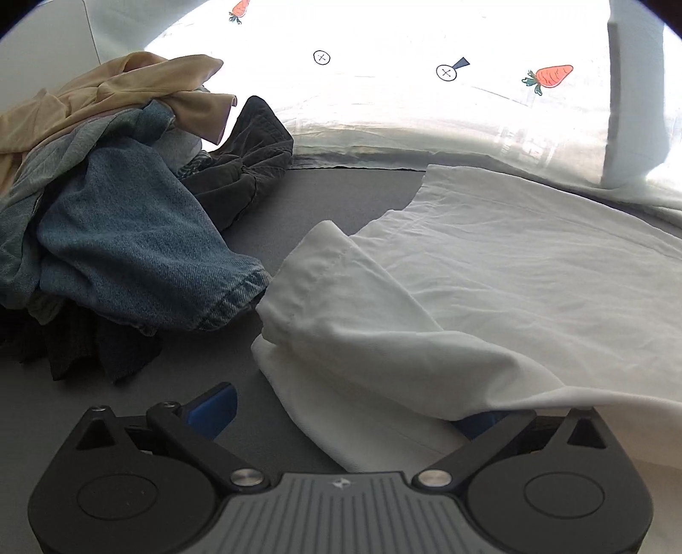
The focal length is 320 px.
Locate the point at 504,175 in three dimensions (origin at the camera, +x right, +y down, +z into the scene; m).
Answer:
(0.170, -0.140, 0.274)

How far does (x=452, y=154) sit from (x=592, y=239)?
0.236m

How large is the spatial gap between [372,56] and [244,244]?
0.328 metres

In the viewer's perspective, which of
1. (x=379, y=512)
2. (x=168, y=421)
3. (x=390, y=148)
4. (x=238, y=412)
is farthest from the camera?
(x=390, y=148)

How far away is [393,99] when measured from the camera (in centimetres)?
38.9

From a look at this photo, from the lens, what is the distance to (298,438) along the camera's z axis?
0.506 ft

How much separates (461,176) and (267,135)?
0.329 m

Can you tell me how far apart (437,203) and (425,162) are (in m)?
0.157

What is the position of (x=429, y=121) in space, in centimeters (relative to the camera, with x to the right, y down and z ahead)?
(13.1, -27.4, 38.7)

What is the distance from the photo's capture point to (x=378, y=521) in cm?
4.8

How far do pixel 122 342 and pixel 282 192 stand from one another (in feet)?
0.967

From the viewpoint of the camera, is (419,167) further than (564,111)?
Yes

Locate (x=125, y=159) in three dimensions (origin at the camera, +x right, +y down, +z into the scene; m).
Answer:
(-0.211, -0.149, 0.234)

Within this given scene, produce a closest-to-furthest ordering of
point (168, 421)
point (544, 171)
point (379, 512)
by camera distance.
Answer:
point (379, 512) → point (168, 421) → point (544, 171)

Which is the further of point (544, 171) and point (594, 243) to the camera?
point (544, 171)

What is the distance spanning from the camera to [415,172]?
0.396 m

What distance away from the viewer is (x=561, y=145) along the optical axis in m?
0.297

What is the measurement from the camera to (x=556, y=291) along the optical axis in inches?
6.87

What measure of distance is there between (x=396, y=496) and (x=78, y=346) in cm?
25.6

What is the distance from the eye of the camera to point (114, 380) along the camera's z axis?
19.2cm

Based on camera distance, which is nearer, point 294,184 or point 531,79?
point 531,79

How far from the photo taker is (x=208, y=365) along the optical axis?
0.658 ft

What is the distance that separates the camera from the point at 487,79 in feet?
0.971
